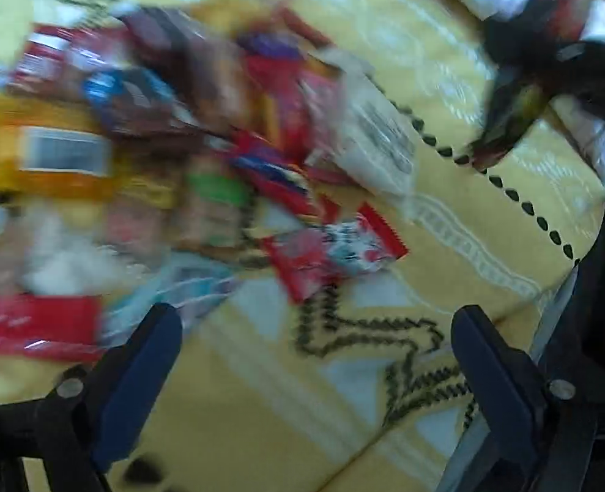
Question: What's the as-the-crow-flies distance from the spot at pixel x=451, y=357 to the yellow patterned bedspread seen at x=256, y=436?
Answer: 12.4 centimeters

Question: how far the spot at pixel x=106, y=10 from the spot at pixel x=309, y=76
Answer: 24.0 centimeters

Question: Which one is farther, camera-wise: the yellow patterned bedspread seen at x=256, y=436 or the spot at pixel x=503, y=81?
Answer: The yellow patterned bedspread seen at x=256, y=436

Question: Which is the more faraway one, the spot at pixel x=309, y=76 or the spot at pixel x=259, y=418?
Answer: The spot at pixel x=309, y=76

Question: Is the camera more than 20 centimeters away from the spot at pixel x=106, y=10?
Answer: Yes

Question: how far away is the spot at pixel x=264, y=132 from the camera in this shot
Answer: 22.2 centimeters

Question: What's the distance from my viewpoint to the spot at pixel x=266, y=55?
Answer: 23.7 centimeters

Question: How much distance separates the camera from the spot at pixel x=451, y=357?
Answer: 20.4 centimeters

